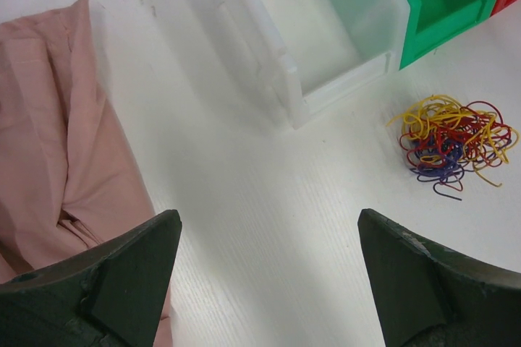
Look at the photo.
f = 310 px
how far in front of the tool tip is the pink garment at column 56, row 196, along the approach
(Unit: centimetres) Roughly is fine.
6cm.

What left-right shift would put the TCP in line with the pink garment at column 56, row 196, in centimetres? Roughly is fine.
17cm to the left.

